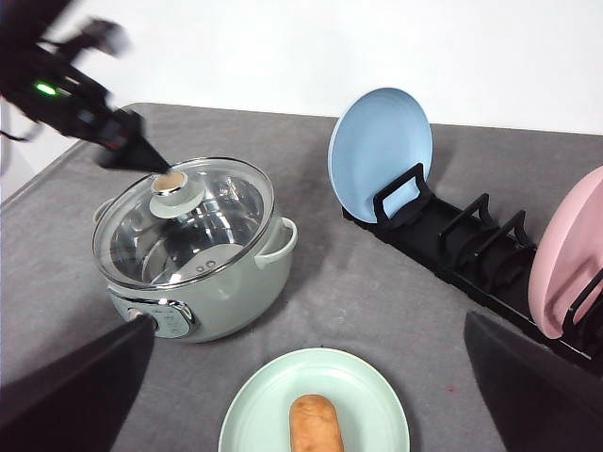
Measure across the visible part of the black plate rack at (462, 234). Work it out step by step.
Physical size ≈ 13.1 cm
Edge pixels: (469, 296), (524, 211)
Size in pixels = √((524 - 469)² + (296 - 211)²) = 101 px
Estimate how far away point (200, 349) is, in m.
0.570
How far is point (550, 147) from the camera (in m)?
0.748
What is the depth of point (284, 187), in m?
0.786
